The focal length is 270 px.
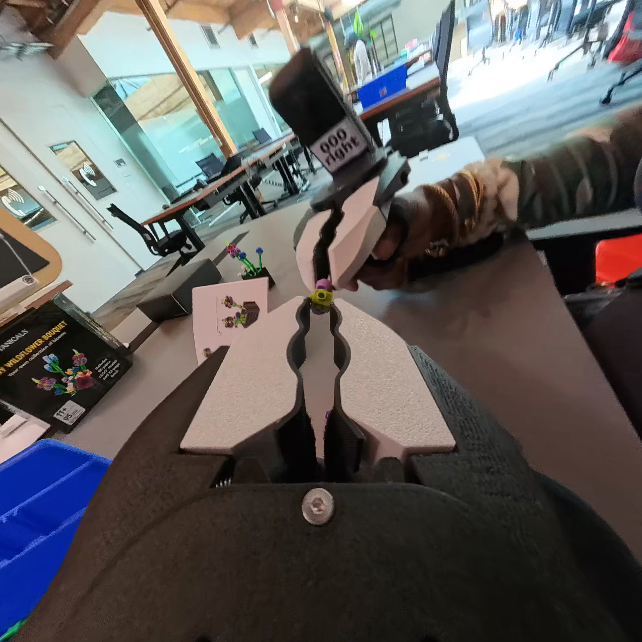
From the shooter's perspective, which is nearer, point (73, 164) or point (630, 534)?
point (630, 534)

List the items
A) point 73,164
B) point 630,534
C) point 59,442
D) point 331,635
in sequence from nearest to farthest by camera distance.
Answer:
point 331,635 → point 630,534 → point 59,442 → point 73,164

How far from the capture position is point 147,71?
14.152 ft

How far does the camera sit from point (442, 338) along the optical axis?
0.215 m

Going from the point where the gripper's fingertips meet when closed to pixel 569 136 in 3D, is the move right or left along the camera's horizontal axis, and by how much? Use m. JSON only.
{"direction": "right", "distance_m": 0.223}

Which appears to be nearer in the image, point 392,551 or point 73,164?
point 392,551

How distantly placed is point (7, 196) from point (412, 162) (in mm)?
5086

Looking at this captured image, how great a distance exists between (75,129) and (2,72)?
30.42 inches

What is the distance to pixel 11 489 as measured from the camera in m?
0.146

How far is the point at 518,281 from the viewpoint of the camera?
0.227 m

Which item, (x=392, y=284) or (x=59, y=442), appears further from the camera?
(x=392, y=284)

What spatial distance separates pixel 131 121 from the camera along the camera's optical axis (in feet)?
14.512

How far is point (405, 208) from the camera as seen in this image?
22.4 centimetres

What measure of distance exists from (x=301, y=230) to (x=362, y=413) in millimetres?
173

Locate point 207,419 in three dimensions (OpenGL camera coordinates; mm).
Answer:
(-29, -25, -70)

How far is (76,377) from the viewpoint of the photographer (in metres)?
0.357

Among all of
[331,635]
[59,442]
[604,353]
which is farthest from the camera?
[604,353]

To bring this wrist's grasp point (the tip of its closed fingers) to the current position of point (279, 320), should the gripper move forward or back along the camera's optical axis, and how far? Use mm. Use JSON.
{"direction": "back", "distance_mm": 36}

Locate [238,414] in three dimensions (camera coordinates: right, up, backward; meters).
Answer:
(-0.022, -0.025, -0.071)

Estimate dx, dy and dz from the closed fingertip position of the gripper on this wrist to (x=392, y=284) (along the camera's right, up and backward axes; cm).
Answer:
(6.4, 2.3, -9.4)

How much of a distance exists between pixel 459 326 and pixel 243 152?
317.1 cm

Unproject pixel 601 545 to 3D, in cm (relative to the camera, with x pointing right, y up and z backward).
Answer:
(10.3, -8.3, -9.9)

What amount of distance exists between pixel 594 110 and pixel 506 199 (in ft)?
9.923

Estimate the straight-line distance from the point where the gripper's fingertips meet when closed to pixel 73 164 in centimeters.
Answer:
578.2

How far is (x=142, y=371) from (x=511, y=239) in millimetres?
489

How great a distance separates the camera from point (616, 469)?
12.2cm

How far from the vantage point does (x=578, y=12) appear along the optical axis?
2.922m
